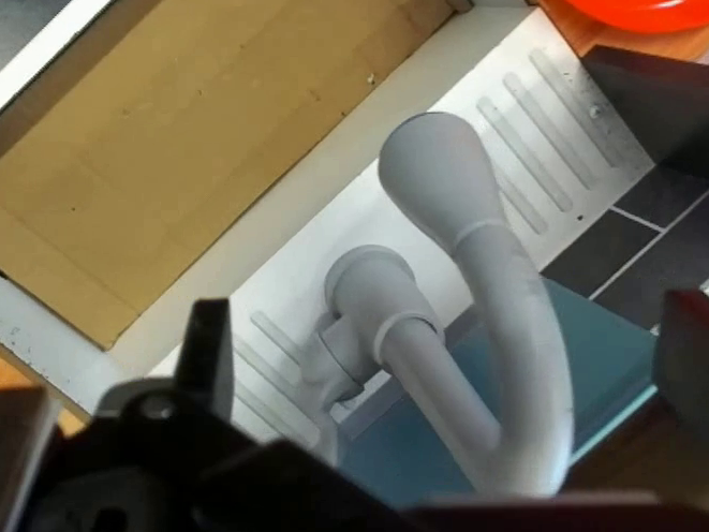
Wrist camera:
Prompt: From where the camera is, is the point at (546, 93) the more distant one compared to the point at (328, 527)?
Response: Yes

Prompt: Depth of the point at (395, 238) from the viewer (metres)? No need to be exact. Tell me briefly.
Response: Approximately 0.42 m.

Prompt: camera to the point at (680, 526) distance pls
In metres, please. No need to be exact. Tell me briefly.
Response: The depth is 0.10 m.

Prompt: Check: the point at (29, 402) nearer than 0.05 m to camera?
Response: No

